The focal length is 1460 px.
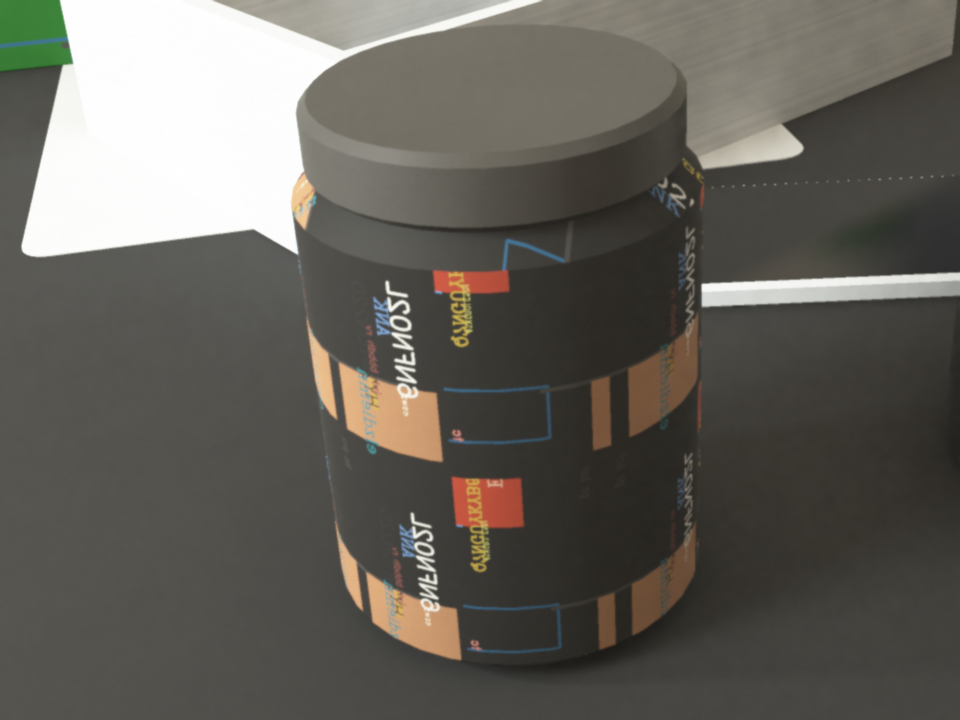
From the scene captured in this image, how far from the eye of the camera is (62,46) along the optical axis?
0.67m

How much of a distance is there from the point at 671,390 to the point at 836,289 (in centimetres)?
16.4

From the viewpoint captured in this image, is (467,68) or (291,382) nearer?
(467,68)

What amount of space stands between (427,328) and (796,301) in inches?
7.89

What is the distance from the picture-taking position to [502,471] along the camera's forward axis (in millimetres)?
275

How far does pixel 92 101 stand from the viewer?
583 millimetres

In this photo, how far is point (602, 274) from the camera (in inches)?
10.20

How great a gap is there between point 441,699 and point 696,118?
289mm

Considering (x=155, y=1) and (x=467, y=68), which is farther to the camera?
(x=155, y=1)

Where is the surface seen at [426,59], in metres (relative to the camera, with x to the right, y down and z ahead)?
(-0.011, -0.060, 0.293)

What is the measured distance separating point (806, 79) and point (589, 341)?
12.96 inches

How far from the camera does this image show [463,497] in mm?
279

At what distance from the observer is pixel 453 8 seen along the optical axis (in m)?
0.68

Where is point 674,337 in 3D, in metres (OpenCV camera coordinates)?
(0.037, -0.004, 0.279)

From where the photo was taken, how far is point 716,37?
519mm

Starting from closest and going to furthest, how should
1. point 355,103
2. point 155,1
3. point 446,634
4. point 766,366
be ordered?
point 355,103, point 446,634, point 766,366, point 155,1

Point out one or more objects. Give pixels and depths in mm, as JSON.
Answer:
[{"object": "jar", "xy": [506, 334], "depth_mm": 260}]

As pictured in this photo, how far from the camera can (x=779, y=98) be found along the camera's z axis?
0.55m
